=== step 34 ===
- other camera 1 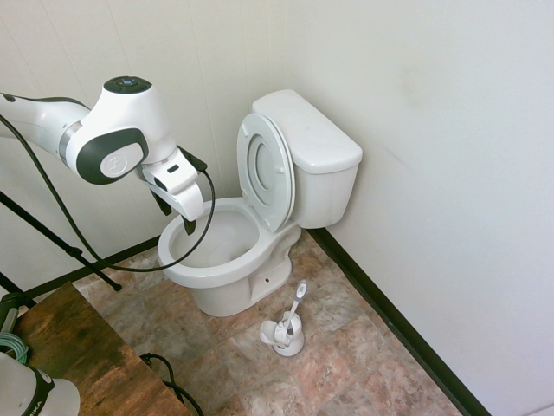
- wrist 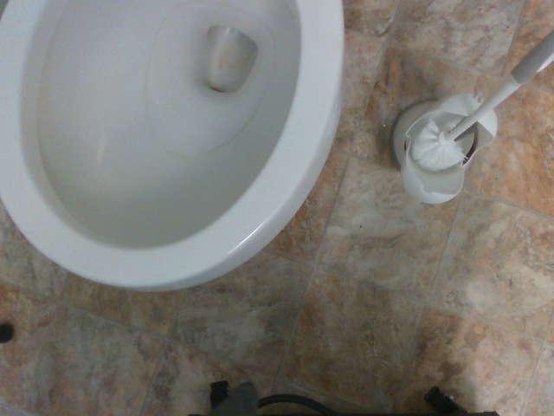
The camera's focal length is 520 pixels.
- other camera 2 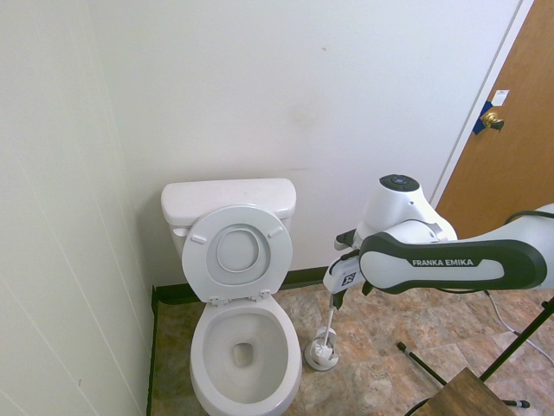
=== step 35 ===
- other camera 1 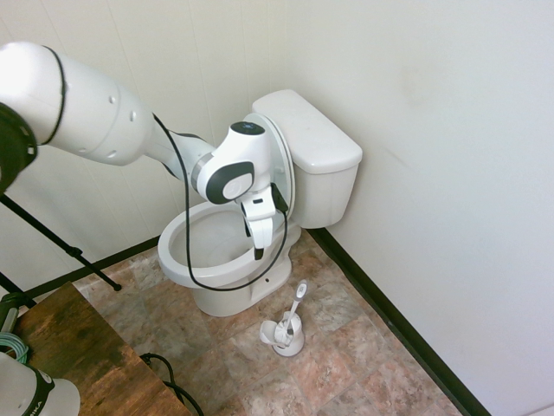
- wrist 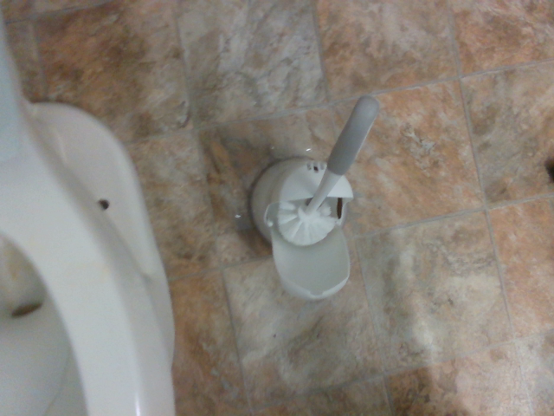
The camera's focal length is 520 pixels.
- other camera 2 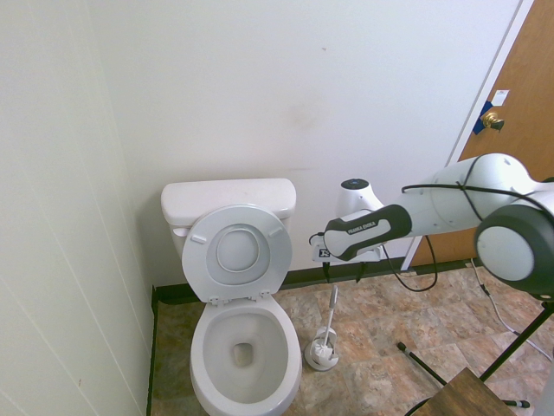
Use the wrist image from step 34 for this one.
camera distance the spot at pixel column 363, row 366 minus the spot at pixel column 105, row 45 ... 21.6 cm
